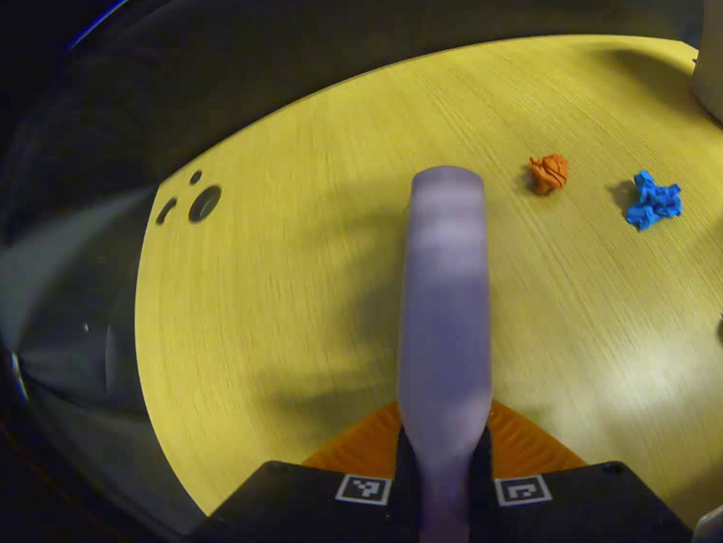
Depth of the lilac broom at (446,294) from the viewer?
It's about 4 inches away.
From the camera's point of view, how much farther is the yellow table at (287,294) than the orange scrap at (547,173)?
2 inches, approximately.
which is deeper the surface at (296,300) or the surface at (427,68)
The surface at (427,68), it's more distant.
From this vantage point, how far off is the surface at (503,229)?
Close to 7 inches.
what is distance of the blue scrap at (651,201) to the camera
Approximately 5 inches.
